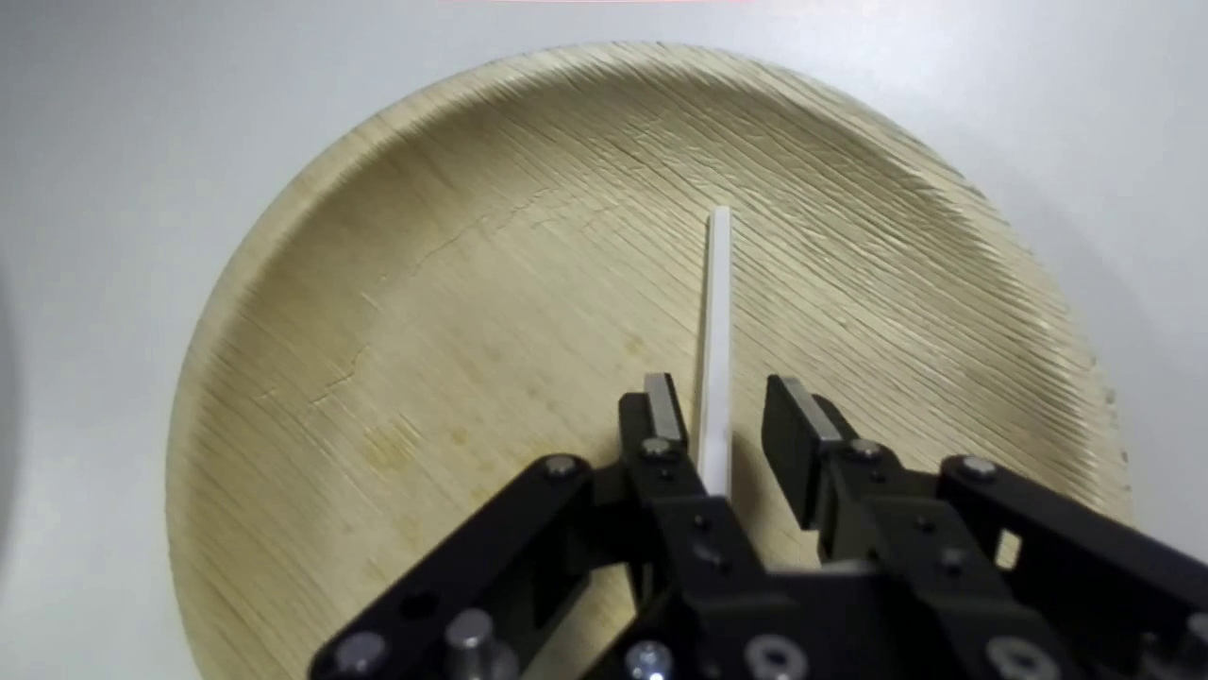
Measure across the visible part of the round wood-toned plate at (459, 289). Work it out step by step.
Real size ≈ 22.4 cm
Edge pixels: (173, 413), (1021, 247)
Size in pixels = √((1021 − 173)² + (413 − 247)²) = 864 px
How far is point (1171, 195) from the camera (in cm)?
20.2
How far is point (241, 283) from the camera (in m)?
0.181
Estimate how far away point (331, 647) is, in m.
0.082
